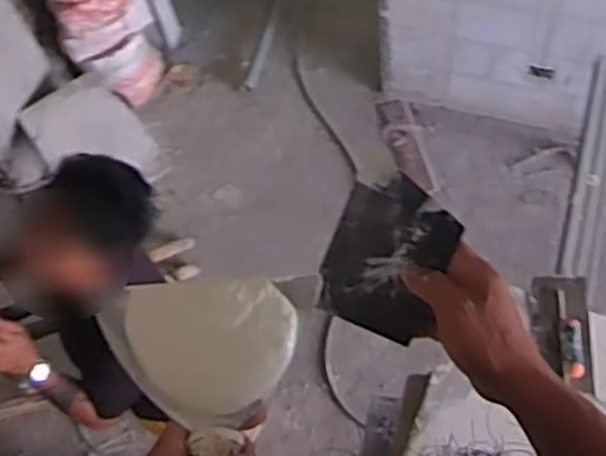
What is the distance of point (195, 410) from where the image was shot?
19.88 inches

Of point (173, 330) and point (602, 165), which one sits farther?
point (602, 165)

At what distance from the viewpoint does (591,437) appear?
53.2 centimetres

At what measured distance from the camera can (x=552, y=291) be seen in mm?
1745

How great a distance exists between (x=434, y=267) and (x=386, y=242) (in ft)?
0.147

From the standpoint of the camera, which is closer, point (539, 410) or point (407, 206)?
point (539, 410)

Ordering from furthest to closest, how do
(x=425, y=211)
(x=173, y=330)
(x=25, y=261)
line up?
(x=25, y=261), (x=425, y=211), (x=173, y=330)

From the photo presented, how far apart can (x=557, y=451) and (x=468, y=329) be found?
107 millimetres

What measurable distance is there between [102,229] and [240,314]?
1168mm

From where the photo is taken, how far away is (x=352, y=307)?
2.191 ft

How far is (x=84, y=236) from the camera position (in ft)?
5.253

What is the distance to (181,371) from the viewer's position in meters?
0.509

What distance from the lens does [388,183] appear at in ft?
2.061

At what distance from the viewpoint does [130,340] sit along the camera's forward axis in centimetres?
51.6

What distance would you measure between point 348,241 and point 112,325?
21.8 cm

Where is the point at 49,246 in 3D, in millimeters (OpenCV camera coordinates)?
(-477, 37, 1573)

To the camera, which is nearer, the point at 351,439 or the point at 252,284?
the point at 252,284

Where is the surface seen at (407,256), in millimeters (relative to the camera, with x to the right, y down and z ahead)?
(82, 22, 632)

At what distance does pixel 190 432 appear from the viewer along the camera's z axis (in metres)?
0.505

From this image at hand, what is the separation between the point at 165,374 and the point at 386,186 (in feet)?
0.748

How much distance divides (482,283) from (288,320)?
0.527ft

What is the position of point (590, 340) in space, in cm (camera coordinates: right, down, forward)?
(61.1, 23.7, 167.0)

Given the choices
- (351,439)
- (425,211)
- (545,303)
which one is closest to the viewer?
(425,211)
